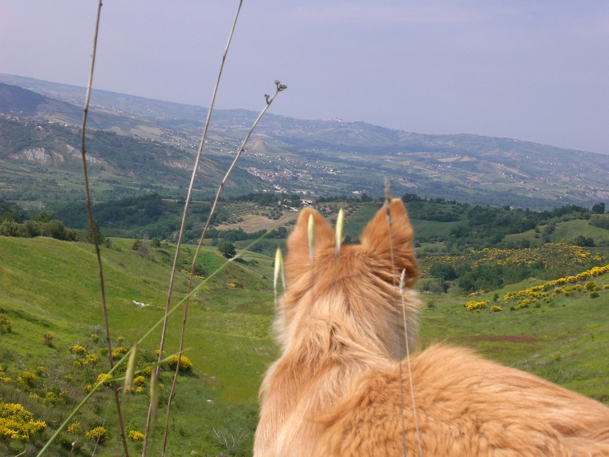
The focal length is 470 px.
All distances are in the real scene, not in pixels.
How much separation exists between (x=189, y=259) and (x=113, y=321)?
28780 mm

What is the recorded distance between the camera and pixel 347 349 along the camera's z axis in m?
1.69

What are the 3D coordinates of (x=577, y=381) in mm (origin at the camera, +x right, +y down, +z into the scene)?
(6735, 3785, 11656)

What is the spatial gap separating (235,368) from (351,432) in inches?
598

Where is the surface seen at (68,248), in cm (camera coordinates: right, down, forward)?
(-1313, 110, 2625)

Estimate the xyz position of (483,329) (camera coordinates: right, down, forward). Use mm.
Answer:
(9608, 5432, 25266)

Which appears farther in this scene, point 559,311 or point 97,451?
point 559,311

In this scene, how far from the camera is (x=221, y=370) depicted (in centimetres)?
1513

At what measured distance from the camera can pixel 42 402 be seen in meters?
7.93

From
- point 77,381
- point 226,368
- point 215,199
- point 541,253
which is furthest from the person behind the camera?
point 541,253

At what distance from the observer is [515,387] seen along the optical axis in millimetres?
1317

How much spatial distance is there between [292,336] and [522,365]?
15785 millimetres

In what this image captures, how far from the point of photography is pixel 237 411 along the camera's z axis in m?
11.6

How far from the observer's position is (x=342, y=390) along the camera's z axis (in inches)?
62.1

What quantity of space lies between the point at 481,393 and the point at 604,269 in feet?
114

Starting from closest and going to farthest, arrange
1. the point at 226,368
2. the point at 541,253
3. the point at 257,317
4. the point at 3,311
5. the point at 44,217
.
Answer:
the point at 3,311 → the point at 226,368 → the point at 257,317 → the point at 44,217 → the point at 541,253

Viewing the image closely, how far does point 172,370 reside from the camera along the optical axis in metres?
13.0

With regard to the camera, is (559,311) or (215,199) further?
(559,311)

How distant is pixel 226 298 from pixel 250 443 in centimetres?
2454

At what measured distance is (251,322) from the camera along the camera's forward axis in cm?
2322

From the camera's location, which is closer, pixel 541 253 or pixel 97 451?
pixel 97 451

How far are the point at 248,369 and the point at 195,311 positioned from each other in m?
9.35

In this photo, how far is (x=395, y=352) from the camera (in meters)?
1.90
